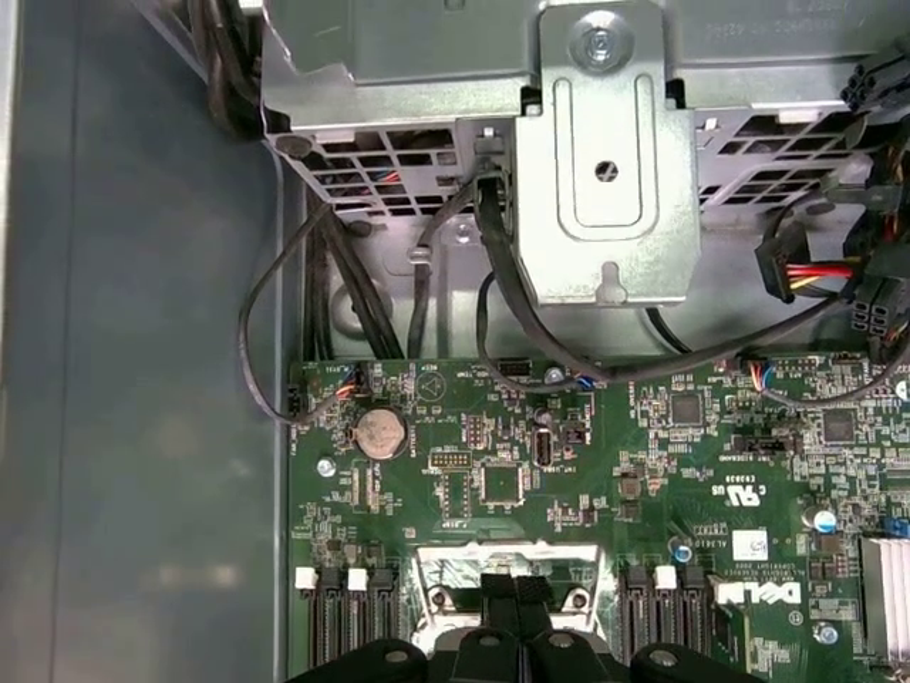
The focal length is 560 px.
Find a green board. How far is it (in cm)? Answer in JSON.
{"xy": [687, 458], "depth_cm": 22.3}
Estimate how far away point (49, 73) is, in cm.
11.9
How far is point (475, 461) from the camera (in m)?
0.229
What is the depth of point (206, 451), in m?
0.178
